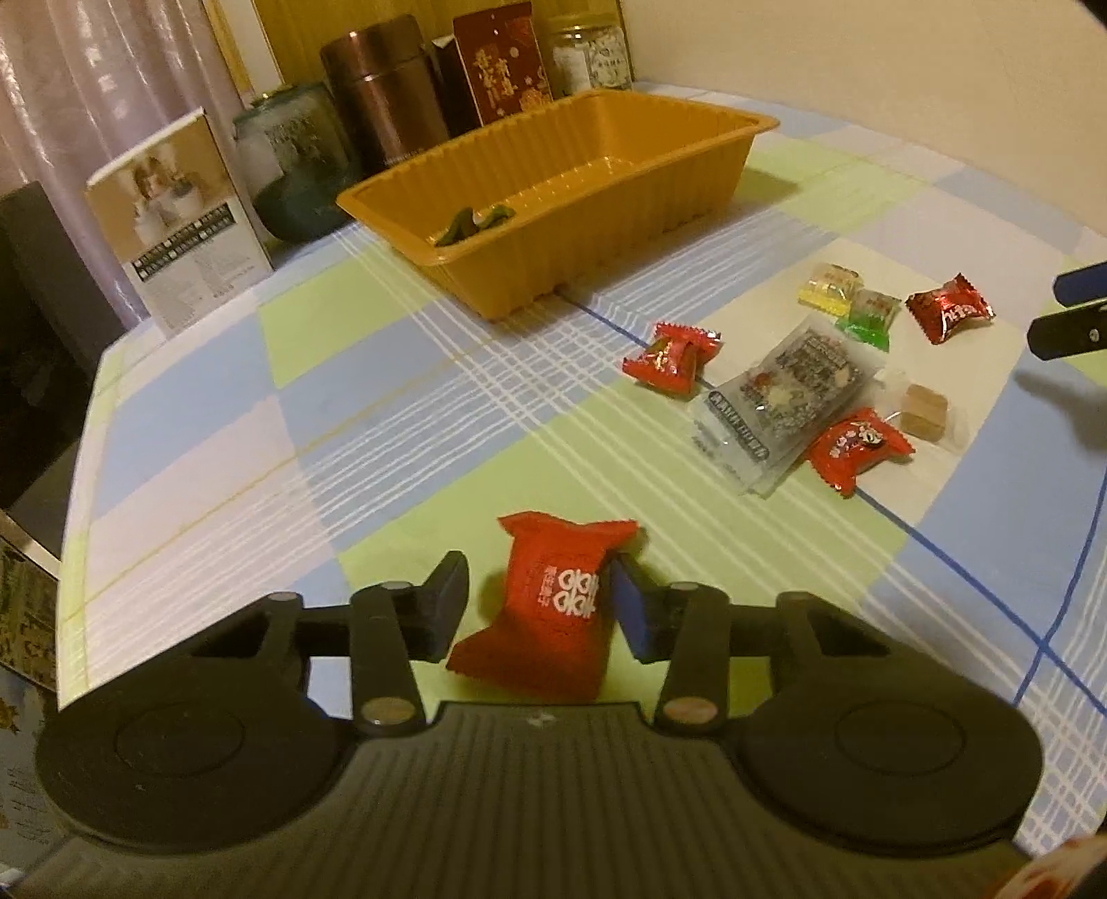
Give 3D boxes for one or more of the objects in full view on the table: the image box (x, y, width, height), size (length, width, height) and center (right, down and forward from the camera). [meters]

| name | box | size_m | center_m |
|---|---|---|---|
| clear plastic snack packet | [693, 315, 188, 180] | [0.085, 0.039, 0.026] | [0.097, -0.019, 0.192] |

